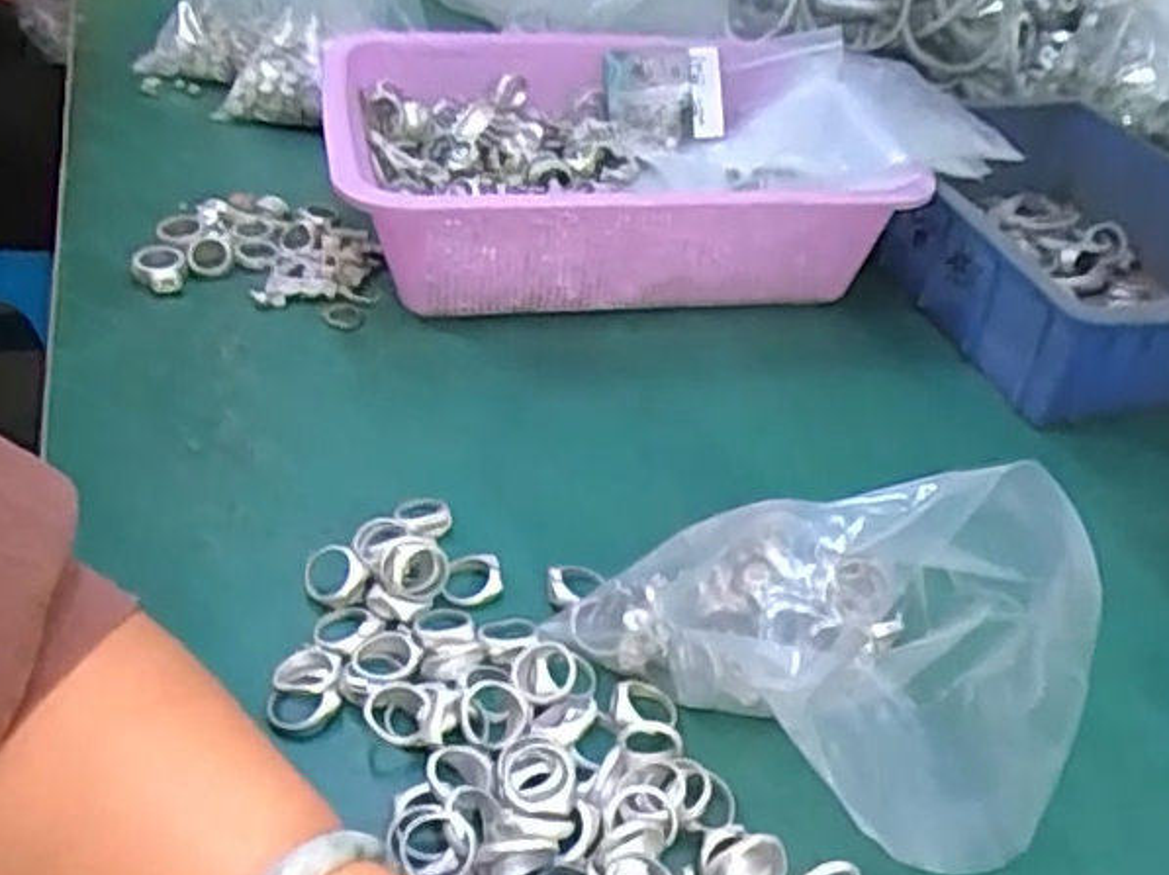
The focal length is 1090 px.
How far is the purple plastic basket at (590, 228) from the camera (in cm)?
61.1
